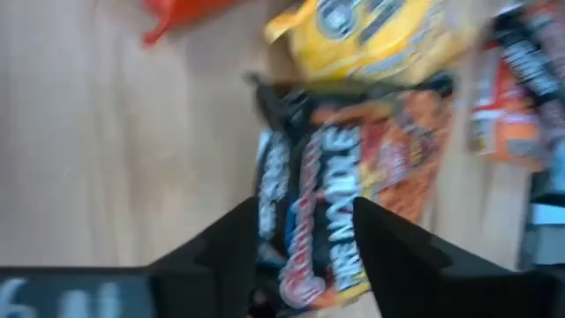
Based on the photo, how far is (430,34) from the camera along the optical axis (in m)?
0.181

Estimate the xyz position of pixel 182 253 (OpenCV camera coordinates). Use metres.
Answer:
(-0.022, 0.020, 0.063)

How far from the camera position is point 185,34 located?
136 mm

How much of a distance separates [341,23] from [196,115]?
90 millimetres

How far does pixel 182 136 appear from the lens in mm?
141

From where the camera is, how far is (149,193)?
13.5 centimetres

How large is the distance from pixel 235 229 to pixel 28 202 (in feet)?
0.312

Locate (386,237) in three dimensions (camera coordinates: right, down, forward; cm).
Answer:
(2.8, 2.1, 7.9)

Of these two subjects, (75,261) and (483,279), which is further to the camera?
(75,261)

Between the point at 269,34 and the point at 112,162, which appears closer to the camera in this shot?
the point at 112,162

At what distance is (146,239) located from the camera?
0.449ft

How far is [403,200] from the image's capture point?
0.143 metres

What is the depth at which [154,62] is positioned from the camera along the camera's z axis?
0.130m

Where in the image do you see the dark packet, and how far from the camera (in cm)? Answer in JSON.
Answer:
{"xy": [327, 177], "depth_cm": 12.2}

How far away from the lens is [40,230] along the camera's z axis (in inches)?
4.52

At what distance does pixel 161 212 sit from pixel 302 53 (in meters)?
0.111

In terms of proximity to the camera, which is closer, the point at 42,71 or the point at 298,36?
the point at 42,71

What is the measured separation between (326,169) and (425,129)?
0.064 meters
